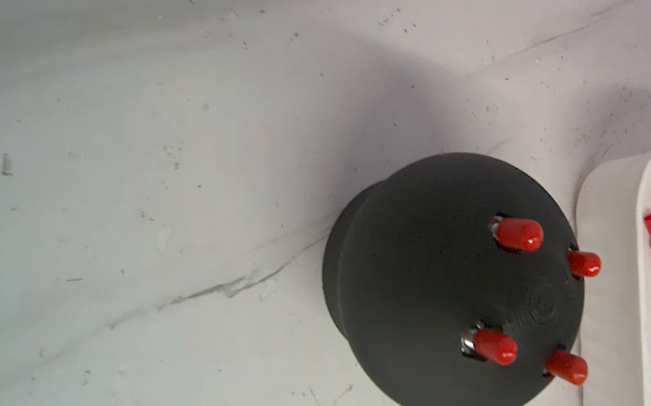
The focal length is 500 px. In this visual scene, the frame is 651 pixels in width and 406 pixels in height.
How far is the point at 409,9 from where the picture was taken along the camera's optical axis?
0.303 m

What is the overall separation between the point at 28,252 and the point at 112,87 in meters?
0.073

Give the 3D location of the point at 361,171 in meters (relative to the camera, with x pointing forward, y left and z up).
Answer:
(0.295, -0.023, 0.017)

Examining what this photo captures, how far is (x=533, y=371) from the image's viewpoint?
0.200 metres

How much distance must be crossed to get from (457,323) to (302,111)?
0.143 m

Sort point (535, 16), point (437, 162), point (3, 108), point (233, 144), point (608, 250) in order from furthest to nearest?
1. point (535, 16)
2. point (608, 250)
3. point (233, 144)
4. point (3, 108)
5. point (437, 162)

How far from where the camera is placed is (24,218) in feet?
0.804

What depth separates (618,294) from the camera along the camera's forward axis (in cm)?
30.5

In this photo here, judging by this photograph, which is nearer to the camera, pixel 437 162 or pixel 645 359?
pixel 437 162

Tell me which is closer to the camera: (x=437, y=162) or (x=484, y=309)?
(x=484, y=309)

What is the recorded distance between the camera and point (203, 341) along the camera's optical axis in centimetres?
26.9

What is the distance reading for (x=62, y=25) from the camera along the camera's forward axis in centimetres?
24.7

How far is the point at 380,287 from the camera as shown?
0.209m

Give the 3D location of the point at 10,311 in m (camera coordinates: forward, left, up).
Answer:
(0.244, 0.123, -0.040)

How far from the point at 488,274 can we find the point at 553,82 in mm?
218

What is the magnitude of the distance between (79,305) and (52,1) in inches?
4.89

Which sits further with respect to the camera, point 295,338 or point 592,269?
point 295,338

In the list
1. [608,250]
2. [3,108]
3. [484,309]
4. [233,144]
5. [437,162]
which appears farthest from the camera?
[608,250]

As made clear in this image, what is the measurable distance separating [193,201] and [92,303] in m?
0.056

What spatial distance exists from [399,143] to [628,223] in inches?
6.13

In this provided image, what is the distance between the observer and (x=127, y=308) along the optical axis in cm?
25.8

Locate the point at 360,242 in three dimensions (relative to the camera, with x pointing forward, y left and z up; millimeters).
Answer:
(222, -16, -15)

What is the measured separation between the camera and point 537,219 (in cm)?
20.1
